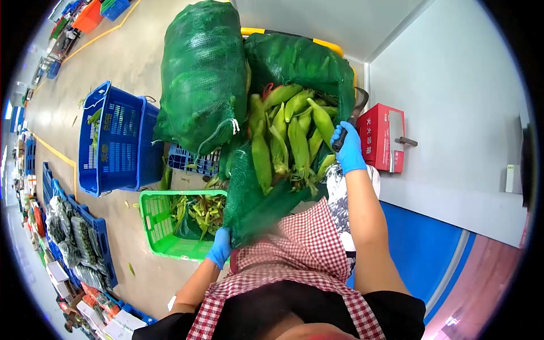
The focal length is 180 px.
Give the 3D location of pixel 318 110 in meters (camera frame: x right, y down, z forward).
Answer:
(0.235, -0.271, 0.760)

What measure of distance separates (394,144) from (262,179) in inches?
27.14

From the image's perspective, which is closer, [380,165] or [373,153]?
[380,165]

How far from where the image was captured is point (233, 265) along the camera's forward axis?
0.491 metres

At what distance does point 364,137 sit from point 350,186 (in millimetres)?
717

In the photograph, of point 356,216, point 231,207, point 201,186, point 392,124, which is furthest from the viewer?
point 201,186

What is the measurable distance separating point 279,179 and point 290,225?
251 mm

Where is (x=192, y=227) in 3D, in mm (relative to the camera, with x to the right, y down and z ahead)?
(-553, 432, 1135)

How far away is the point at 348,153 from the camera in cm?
36.8

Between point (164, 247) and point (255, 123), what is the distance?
3.569ft

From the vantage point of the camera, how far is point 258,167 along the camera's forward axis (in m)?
0.698

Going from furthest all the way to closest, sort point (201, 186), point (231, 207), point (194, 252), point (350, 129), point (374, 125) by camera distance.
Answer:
point (201, 186)
point (194, 252)
point (374, 125)
point (231, 207)
point (350, 129)

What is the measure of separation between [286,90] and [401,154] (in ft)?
2.246

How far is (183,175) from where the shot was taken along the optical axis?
51.74 inches

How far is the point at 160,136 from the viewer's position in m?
0.970

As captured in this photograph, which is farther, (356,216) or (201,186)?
(201,186)

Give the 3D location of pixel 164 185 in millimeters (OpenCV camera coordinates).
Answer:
(-844, 142, 1229)

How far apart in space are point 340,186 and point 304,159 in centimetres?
26.4

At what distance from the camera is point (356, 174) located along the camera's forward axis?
0.355m

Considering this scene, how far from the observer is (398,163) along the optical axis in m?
0.727

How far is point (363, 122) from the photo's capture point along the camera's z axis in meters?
0.948

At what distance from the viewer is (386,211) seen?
0.706 m

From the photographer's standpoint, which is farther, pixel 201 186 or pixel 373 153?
pixel 201 186
